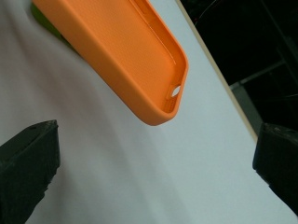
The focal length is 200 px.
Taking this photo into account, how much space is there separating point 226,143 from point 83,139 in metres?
0.23

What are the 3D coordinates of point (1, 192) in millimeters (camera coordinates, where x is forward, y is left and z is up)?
(49, 38, -21)

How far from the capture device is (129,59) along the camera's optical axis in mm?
108

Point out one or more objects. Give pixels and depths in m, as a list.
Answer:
- orange phone case (125, 51): 0.109 m

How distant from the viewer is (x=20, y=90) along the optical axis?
124 millimetres

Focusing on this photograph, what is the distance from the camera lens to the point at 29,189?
62 millimetres

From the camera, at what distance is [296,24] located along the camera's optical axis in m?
1.34

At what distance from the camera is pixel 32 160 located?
63mm

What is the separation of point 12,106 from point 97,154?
6.4 centimetres

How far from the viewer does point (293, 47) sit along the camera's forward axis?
1.13 metres

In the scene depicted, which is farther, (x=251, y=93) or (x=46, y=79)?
(x=251, y=93)

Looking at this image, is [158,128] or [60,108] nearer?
[60,108]

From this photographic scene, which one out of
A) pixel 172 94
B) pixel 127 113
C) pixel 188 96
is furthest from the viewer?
pixel 188 96

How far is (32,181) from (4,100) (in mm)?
78

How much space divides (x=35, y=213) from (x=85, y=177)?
0.117 feet

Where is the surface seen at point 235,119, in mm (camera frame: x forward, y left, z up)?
(367, -151, -12)

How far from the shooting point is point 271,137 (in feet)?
0.26

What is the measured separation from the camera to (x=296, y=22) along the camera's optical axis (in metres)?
1.32
